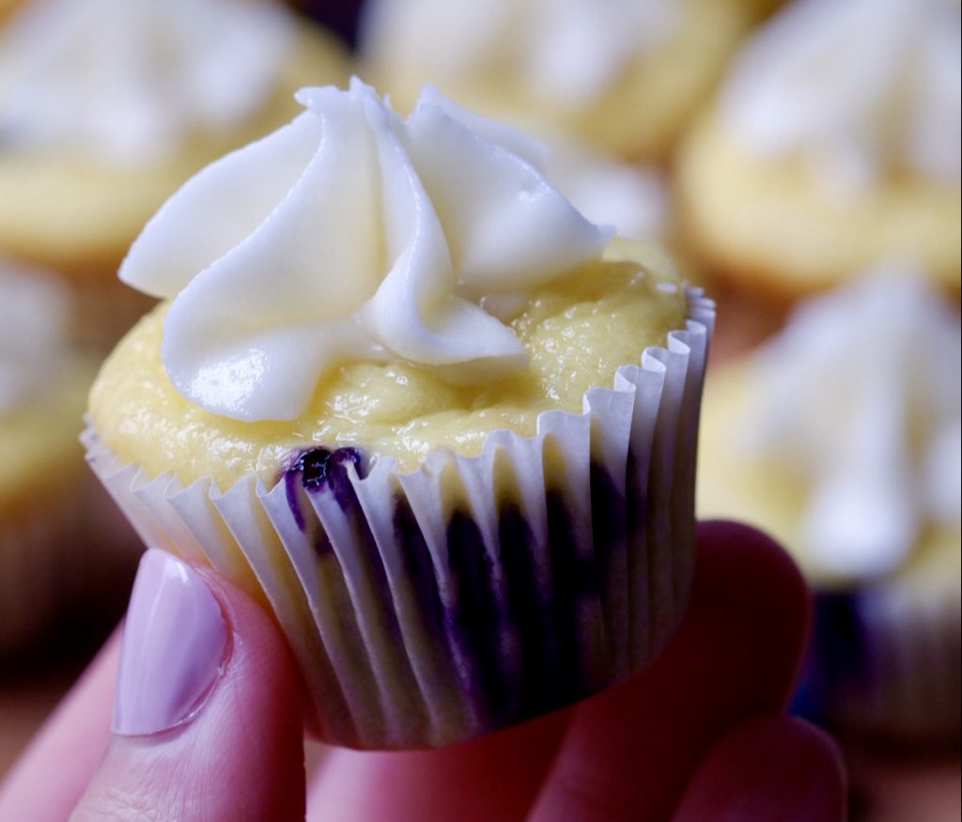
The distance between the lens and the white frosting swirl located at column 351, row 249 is 13.7 cm.
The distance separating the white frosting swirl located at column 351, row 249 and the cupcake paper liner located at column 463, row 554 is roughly 2.4 cm.
